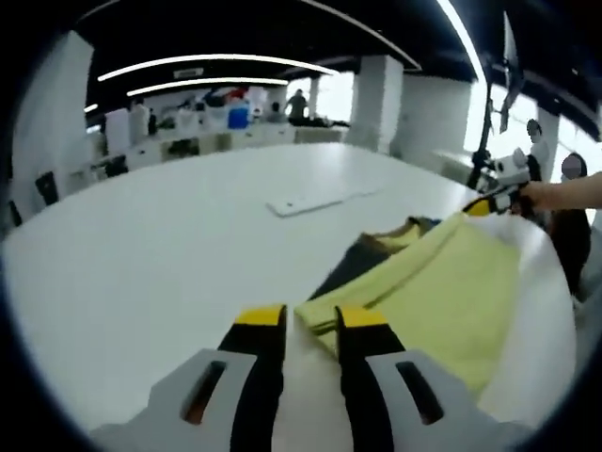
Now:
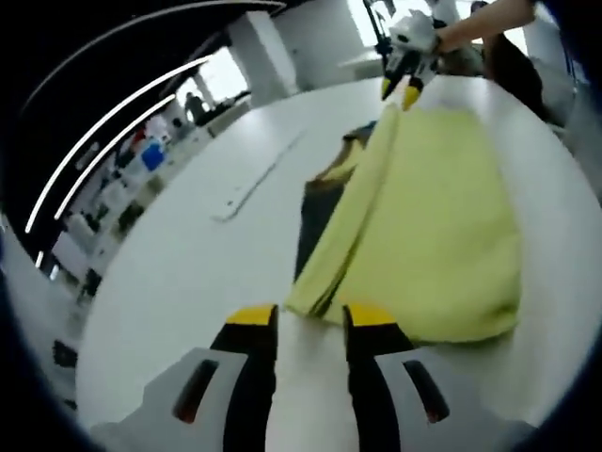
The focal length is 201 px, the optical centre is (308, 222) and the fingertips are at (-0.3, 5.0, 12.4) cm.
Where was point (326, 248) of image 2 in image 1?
[352, 290]
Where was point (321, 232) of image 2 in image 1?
[354, 277]
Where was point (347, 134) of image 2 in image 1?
[413, 216]
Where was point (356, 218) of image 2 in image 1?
[386, 284]
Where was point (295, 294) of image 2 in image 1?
[307, 307]
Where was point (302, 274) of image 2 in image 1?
[320, 297]
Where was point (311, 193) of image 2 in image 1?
[362, 243]
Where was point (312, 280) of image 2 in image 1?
[327, 305]
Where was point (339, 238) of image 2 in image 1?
[366, 289]
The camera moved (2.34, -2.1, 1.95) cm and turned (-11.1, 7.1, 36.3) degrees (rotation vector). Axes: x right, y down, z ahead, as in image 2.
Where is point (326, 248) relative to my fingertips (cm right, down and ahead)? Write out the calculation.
In image 1: (352, 290)
Lens distortion: too large to triangulate
Depth by eye: about 16.6 cm
Right of the camera = (x - centre x) * depth / focal length = (326 - 308) * 16.6 / 201 = 1.5 cm
Down from the camera = (y - centre y) * depth / focal length = (248 - 222) * 16.6 / 201 = 2.1 cm
From the fingertips = (right, down, depth) - fingertips = (1.5, 2.1, 16.6) - (-0.3, 5.0, 12.4) = (1.8, -2.9, 4.2) cm
Between the fingers? no
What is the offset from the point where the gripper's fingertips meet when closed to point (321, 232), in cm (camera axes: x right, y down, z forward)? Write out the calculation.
In image 1: (354, 277)
Lens distortion: too large to triangulate
Depth by eye: about 18.9 cm
Right of the camera = (x - centre x) * depth / focal length = (321 - 308) * 18.9 / 201 = 1.2 cm
Down from the camera = (y - centre y) * depth / focal length = (232 - 222) * 18.9 / 201 = 0.9 cm
From the fingertips = (right, down, depth) - fingertips = (1.2, 0.9, 18.9) - (-0.3, 5.0, 12.4) = (1.5, -4.1, 6.5) cm
Between the fingers? no
